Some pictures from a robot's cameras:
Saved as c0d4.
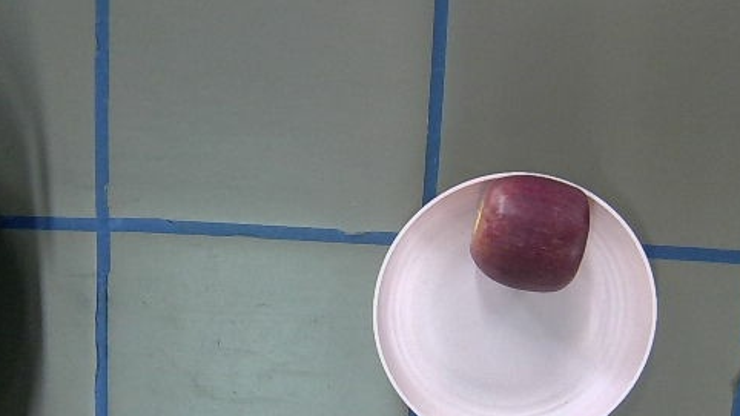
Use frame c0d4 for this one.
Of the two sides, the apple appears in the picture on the right.
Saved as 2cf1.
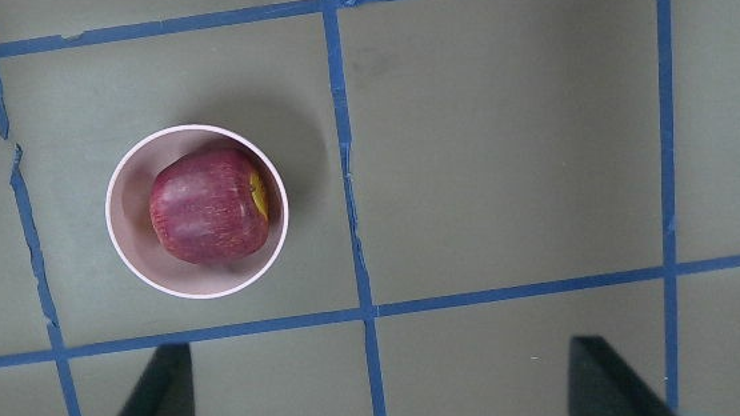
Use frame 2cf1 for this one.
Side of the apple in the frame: left.
